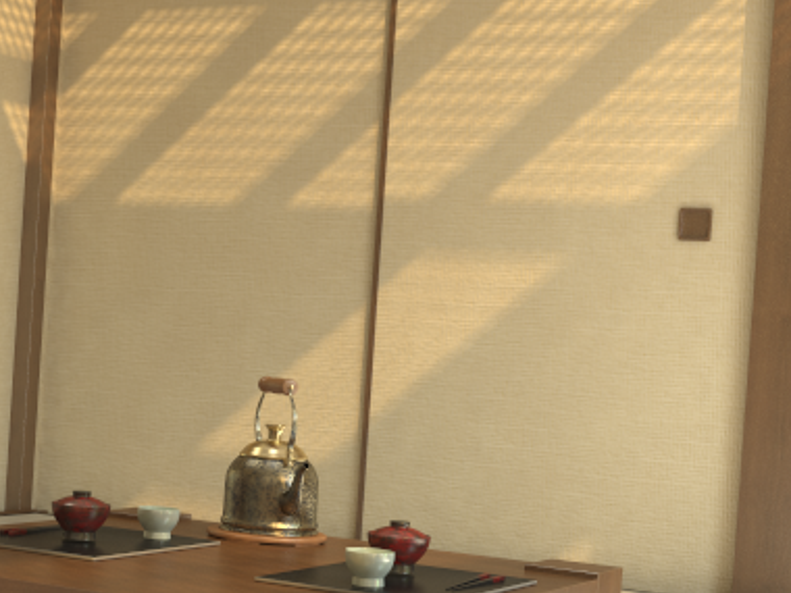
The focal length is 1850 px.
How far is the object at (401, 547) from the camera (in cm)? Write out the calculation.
Edges: (375, 527), (419, 561)
Physical span ≈ 8.9 cm
Span in the image = sqrt((419 - 375)^2 + (561 - 527)^2) = 56 px
Depth = focal length * physical span / span in the image = 1850 * 8.9 / 56 = 294.0 cm
